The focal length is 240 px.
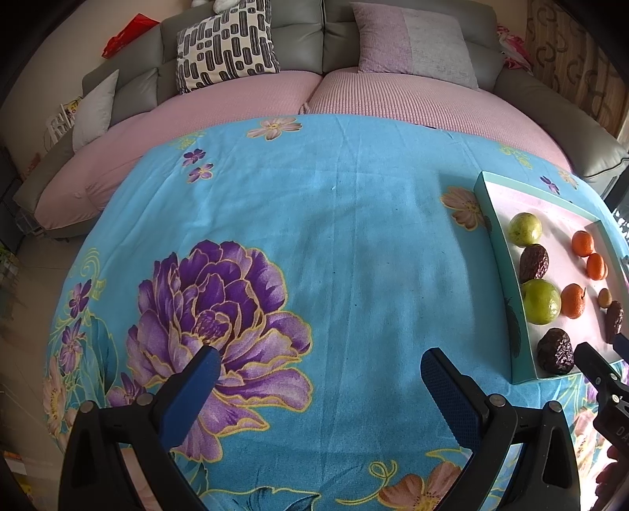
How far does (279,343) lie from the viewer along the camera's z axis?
16.6cm

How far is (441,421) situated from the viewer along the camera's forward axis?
0.127 m

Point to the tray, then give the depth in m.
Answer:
(497,231), 0.181 m

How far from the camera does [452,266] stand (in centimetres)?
18.8

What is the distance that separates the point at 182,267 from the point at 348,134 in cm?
27.8

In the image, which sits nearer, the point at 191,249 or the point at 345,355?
the point at 345,355

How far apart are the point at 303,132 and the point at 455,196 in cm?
22.9

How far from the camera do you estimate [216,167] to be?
281mm

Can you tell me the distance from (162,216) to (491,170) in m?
0.446

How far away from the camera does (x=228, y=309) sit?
0.181m

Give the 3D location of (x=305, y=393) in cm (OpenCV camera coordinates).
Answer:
(-0.9, 7.7, 14.8)

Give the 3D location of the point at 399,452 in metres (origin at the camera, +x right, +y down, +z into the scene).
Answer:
(0.052, 0.114, 0.120)

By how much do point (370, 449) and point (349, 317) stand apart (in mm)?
96

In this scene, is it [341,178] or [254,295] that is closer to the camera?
[254,295]

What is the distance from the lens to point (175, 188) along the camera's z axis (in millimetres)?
267

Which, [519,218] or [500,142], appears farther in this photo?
[500,142]

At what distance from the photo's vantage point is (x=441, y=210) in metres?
0.224

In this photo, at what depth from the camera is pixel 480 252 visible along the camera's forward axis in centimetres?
19.4
